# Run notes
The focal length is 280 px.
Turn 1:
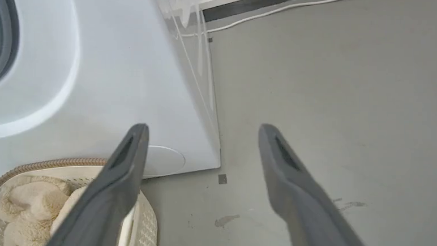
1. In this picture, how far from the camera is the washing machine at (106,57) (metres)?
0.328
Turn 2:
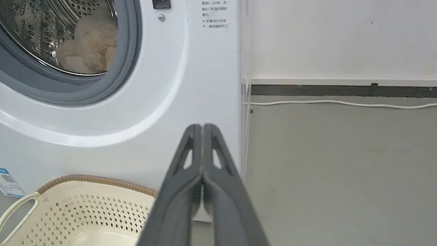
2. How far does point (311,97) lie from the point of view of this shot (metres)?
0.962
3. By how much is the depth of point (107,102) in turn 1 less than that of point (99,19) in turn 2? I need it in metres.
0.285
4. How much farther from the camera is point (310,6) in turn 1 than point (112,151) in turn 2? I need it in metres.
0.327
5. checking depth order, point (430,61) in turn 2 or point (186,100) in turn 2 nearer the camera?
point (186,100) in turn 2
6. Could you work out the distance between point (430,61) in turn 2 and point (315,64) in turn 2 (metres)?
0.311
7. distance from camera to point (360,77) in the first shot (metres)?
0.658
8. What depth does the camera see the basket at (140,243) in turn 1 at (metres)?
0.406
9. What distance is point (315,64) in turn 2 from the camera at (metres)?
0.895
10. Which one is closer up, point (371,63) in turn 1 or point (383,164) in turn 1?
point (383,164) in turn 1
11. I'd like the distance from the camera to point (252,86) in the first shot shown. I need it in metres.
0.710
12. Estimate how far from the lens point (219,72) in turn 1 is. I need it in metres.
0.767
